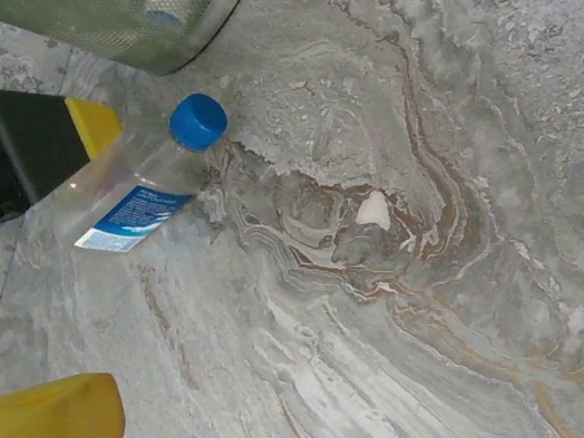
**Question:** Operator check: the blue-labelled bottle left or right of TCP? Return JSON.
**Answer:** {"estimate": "left"}

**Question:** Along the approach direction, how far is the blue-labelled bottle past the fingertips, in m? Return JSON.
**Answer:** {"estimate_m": 0.22}

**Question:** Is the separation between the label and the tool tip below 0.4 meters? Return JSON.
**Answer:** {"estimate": true}

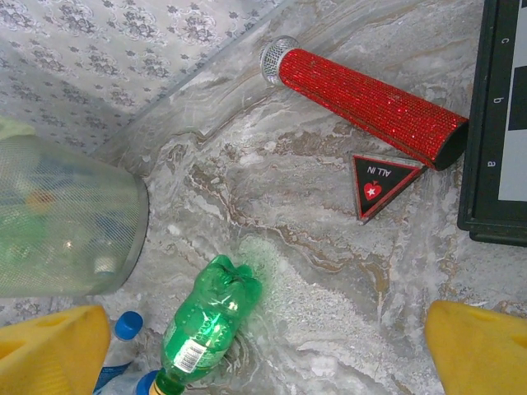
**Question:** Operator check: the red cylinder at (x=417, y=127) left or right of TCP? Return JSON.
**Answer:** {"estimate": "right"}

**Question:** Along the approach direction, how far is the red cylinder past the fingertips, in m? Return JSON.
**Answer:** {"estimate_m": 0.15}

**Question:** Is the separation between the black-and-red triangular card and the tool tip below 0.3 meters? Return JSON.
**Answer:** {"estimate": true}

